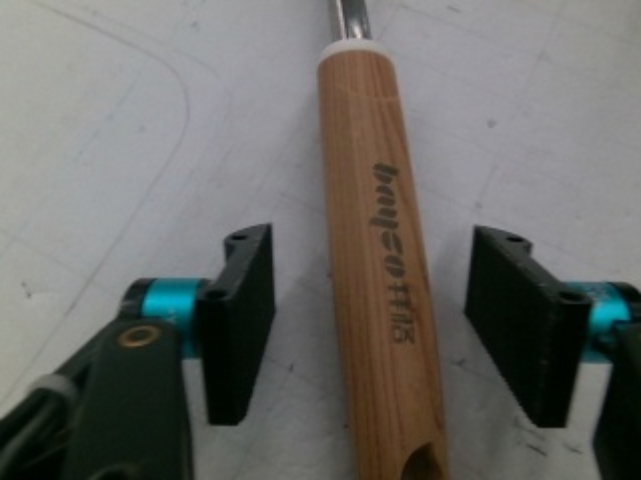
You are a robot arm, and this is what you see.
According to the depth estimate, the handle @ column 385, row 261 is 9.0 cm from the camera.
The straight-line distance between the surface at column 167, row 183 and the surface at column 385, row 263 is 6.7 cm.
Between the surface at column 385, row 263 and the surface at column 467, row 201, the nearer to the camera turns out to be the surface at column 385, row 263.
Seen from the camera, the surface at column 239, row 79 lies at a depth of 13.2 cm.
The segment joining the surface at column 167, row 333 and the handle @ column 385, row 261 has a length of 4.5 cm.
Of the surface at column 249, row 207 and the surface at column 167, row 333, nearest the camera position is the surface at column 167, row 333.
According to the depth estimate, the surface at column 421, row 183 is 11.9 cm from the camera.
